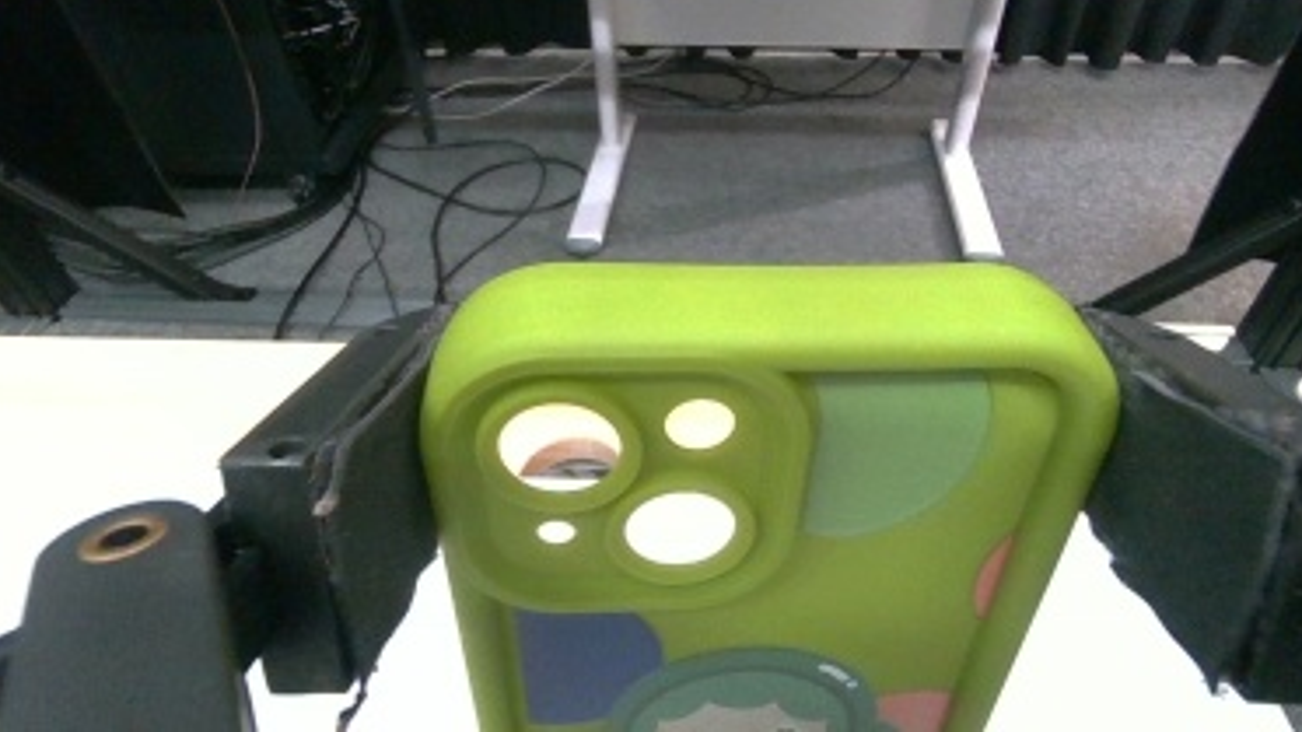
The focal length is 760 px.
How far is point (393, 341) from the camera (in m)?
0.08
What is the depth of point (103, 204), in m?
1.38
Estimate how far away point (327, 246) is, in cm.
150.6
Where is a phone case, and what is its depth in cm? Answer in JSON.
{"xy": [761, 460], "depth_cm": 7.8}
